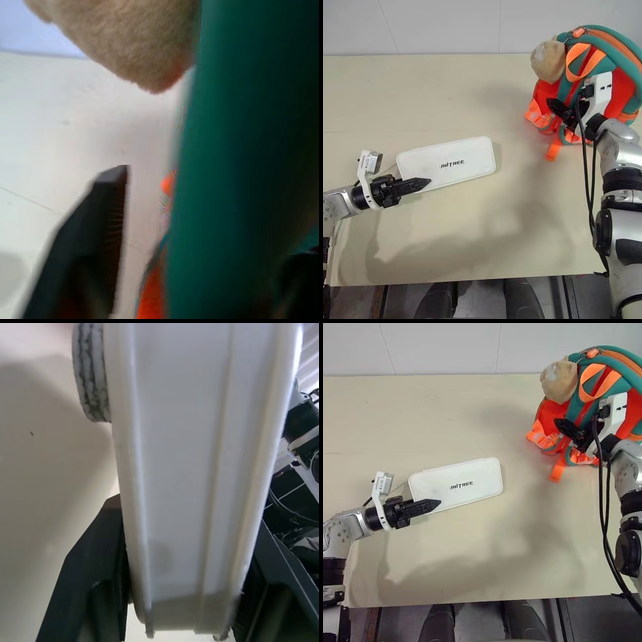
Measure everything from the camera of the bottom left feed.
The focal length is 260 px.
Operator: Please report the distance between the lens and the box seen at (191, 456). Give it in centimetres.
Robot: 5.6 cm
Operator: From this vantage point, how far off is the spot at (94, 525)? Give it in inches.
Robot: 2.8 in
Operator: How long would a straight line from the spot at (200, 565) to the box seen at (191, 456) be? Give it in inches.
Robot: 1.0 in
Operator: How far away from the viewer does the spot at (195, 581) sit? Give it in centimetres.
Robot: 6.2 cm
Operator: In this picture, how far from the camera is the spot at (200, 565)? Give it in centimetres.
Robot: 6.1 cm
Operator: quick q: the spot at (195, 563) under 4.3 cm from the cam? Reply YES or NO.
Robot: NO
